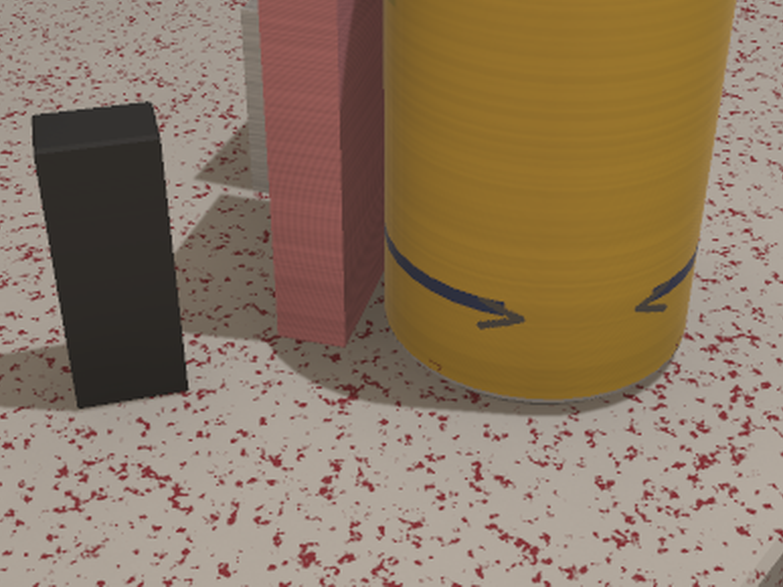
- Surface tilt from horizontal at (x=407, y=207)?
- 90°
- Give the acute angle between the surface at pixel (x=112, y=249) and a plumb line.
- 0°
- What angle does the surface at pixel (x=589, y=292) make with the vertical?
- 0°
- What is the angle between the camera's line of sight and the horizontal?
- 35°
